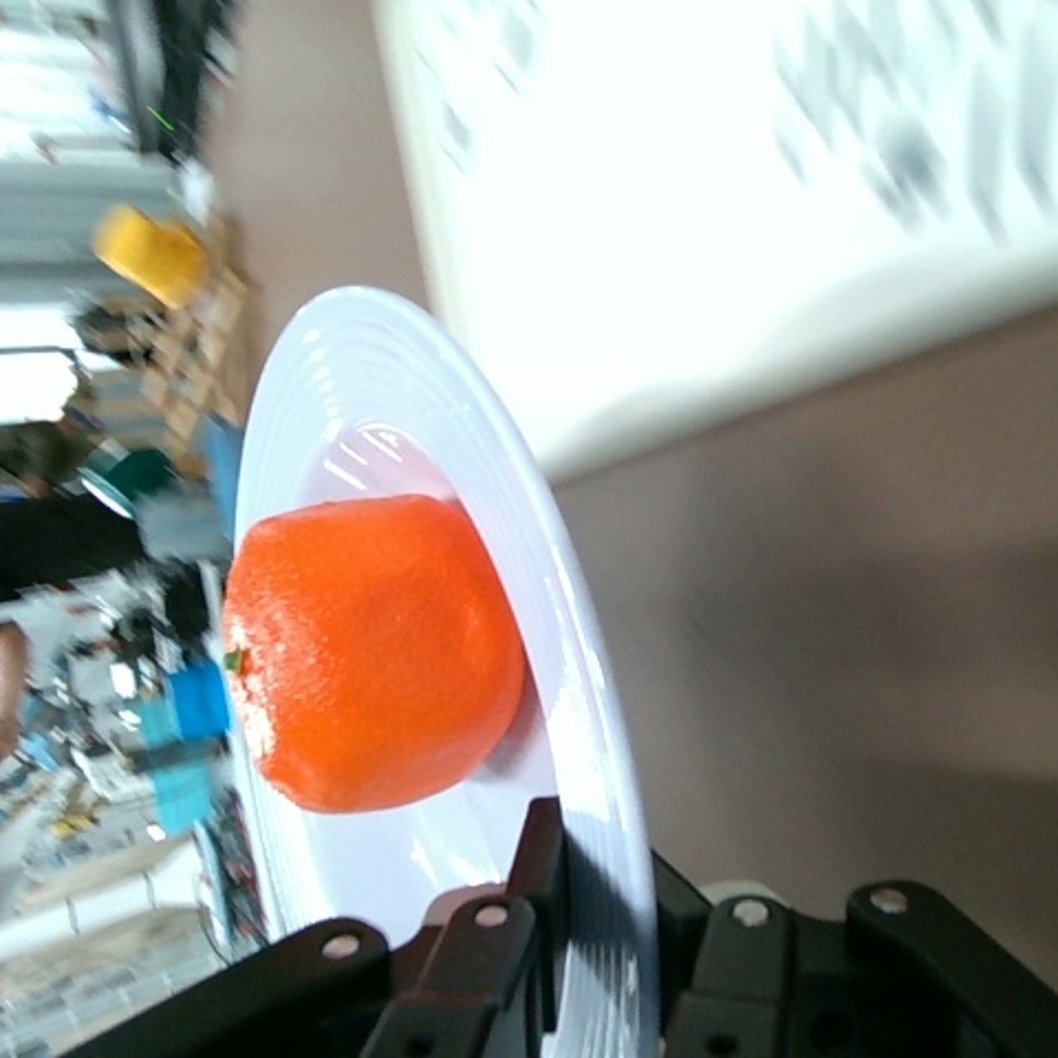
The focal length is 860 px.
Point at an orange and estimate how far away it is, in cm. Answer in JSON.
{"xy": [378, 662], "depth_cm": 17.2}
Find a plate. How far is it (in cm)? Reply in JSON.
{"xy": [371, 406], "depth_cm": 18.8}
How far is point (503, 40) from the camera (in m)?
0.346
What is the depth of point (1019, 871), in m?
0.208
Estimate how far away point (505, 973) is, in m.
0.102
